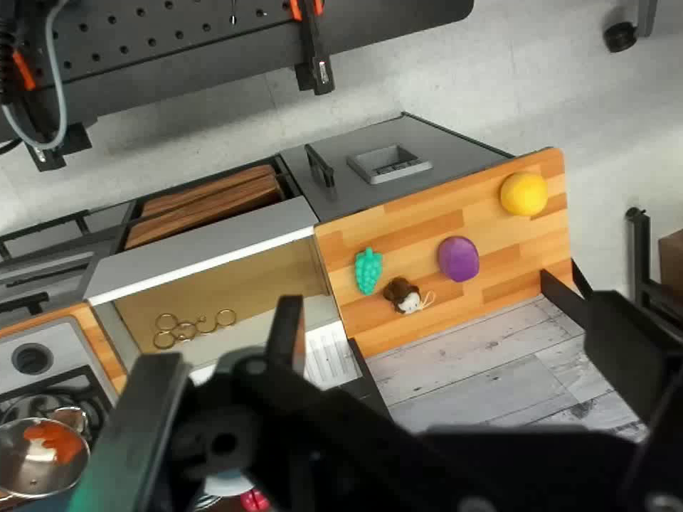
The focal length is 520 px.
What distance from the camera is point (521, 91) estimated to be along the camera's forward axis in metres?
1.345

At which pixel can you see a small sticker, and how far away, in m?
(324, 72), 0.548 m

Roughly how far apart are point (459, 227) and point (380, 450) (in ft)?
2.435

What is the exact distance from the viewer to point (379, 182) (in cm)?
86.3

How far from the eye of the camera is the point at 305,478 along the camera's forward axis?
0.097 m

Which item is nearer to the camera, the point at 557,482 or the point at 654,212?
the point at 557,482

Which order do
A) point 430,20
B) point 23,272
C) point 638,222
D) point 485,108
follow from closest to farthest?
1. point 430,20
2. point 23,272
3. point 485,108
4. point 638,222

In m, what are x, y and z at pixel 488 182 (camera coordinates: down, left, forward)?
(-0.111, -0.222, 0.781)

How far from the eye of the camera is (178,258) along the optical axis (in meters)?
0.799

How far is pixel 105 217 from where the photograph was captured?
113.4 cm

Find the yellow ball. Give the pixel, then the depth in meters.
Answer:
(524, 195), 0.767 meters

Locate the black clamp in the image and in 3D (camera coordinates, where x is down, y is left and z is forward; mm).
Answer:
[313, 43], at (-212, 28, 520)

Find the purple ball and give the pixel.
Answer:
[459,259]

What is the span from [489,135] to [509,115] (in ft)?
0.235

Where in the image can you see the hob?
(4,377)

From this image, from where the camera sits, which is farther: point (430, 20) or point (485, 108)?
point (485, 108)

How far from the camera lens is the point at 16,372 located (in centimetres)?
70.6

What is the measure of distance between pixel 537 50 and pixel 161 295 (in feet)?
3.551

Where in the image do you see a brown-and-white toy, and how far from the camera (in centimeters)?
(403, 294), 80.6 centimeters

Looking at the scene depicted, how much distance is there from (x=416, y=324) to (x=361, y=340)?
0.095 m

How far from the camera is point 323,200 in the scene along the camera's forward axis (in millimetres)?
867

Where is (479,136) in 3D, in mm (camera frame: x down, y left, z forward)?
(-316, -363, 1367)

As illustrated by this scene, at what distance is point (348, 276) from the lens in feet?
2.599
